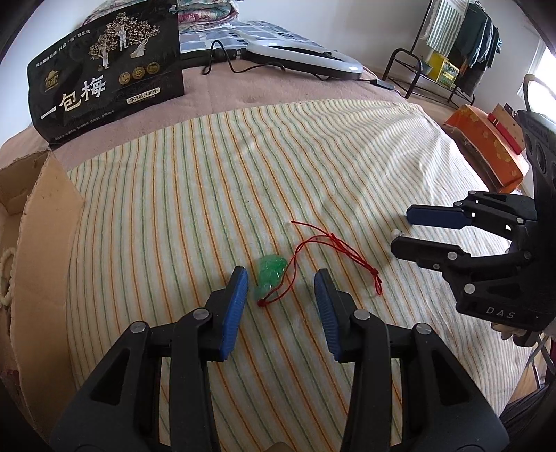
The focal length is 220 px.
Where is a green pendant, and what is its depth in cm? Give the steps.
Position in the image: (270, 275)
Opposite edges: (256, 276), (281, 278)
Size in pixels = sqrt((281 - 256)**2 + (278 - 276)**2) = 25 px
Physical size ~ 1.5 cm
Depth = focal length * physical size / size in pixels = 220 * 1.5 / 25 = 13.2 cm
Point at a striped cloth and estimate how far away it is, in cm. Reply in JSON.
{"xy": [348, 166], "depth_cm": 18.9}
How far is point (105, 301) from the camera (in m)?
0.10
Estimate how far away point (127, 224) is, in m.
0.13
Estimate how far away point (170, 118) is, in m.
0.20
